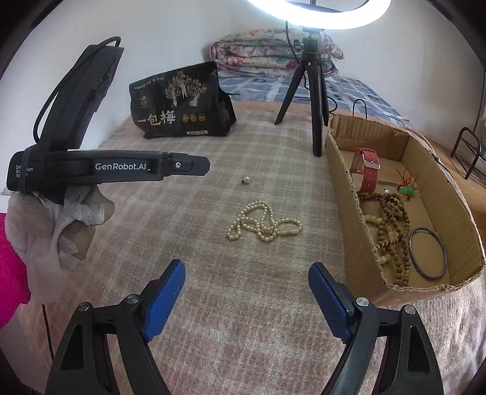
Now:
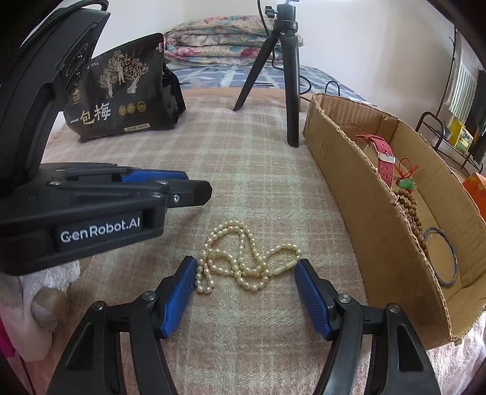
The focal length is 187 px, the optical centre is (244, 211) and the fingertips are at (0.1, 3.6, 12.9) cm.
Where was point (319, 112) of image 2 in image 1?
[328, 131]
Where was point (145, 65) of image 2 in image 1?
[204, 85]
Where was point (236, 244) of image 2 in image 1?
[260, 214]
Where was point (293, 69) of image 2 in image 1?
[317, 94]
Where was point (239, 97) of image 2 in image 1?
[279, 113]
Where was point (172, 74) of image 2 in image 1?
[225, 92]
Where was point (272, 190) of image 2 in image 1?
[291, 186]
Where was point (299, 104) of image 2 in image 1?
[323, 122]
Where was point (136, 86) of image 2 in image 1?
[197, 101]
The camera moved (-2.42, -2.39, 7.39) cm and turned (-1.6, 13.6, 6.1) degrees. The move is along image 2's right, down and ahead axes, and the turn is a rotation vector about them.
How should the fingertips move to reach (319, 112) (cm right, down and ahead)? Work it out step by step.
Same point in image 1: (328, 131)
Lens distortion: noticeable, but triangulation still works here
Without the rotation = (328, 131) rotated by (1.6, -13.6, -6.1) degrees = (271, 125)
Parallax in x = 271 - 319 = -48 px
Pixels from centre = 271 - 244 = 27 px
Depth = (focal length * move right - pixels from centre * move ahead) / parallax = (187 * (-2.42) - 27 * 7.39) / (-48) = (-452.54 - 199.53) / (-48) = -652.07 / (-48) = 13.6 cm
Right of the camera ≈ 6.5 cm
Down from the camera ≈ -8.5 cm
From the fingertips = (right, down, depth) - fingertips = (6.5, -8.5, 13.6) - (0.1, 3.6, 12.9) = (6.4, -12.1, 0.7) cm
Between the fingers? no
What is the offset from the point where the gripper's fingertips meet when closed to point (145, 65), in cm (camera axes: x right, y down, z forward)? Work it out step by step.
Same point in image 1: (204, 85)
Lens distortion: too large to triangulate
Estimated depth ≈ 16.4 cm
Right of the camera ≈ -13.1 cm
Down from the camera ≈ -19.3 cm
From the fingertips = (right, down, depth) - fingertips = (-13.1, -19.3, 16.4) - (0.1, 3.6, 12.9) = (-13.2, -22.9, 3.5) cm
Between the fingers? no
